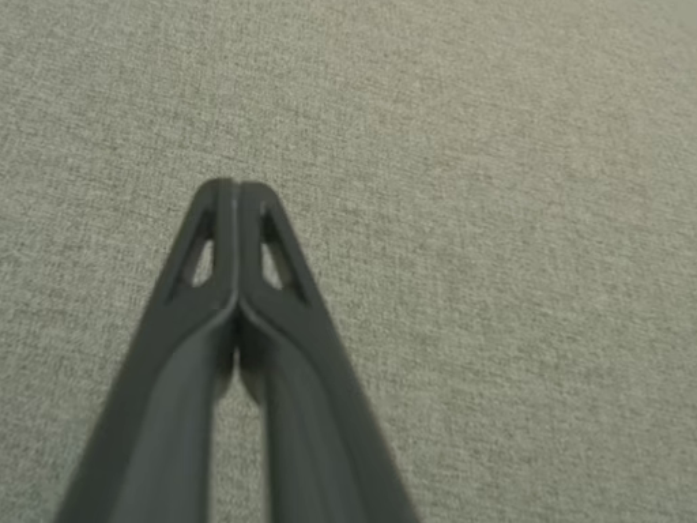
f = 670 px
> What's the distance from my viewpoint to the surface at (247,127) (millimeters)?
206 millimeters
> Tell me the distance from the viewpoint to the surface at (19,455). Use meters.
0.14 meters
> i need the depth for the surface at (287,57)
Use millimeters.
233 millimeters
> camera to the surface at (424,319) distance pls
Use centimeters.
20 centimeters
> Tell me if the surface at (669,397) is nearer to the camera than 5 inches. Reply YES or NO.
NO
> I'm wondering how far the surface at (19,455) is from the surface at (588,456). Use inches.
6 inches
